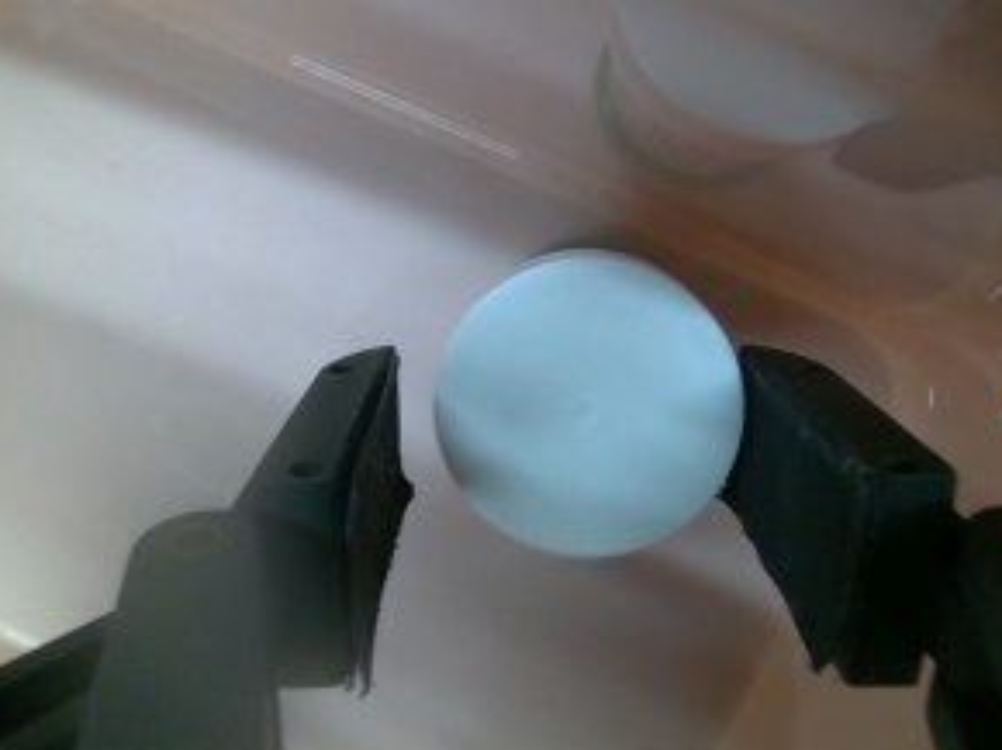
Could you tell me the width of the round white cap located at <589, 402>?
36mm
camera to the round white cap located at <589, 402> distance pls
89mm
